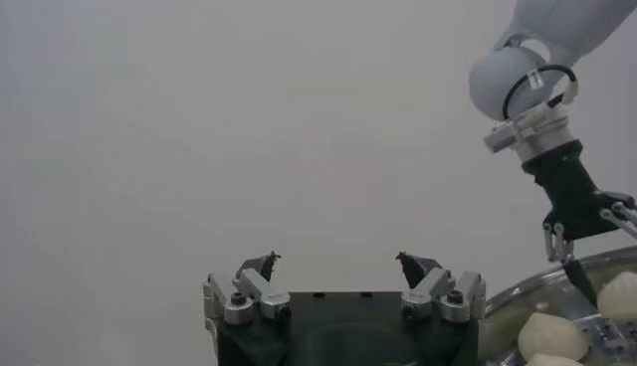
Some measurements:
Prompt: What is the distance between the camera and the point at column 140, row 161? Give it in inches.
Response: 27.0

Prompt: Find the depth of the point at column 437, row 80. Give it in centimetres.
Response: 74.7

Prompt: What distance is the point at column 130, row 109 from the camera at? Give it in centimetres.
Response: 69.5

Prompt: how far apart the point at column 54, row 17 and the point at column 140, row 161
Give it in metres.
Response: 0.357

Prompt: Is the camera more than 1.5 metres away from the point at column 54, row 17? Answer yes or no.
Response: no

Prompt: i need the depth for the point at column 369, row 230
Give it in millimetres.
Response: 696

